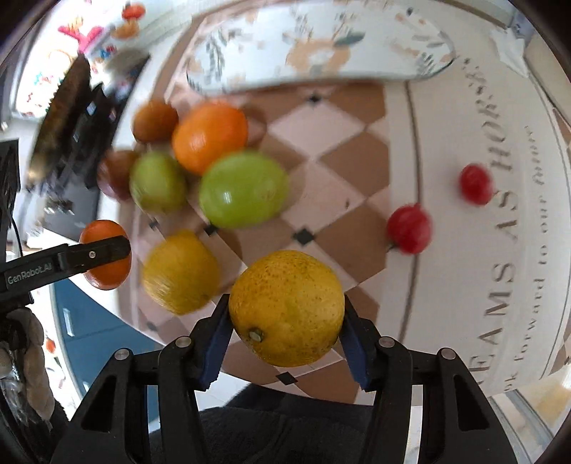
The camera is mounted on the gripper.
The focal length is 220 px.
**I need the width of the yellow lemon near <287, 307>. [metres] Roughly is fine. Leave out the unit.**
0.05

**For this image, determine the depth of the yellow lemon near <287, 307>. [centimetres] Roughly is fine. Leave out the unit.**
8

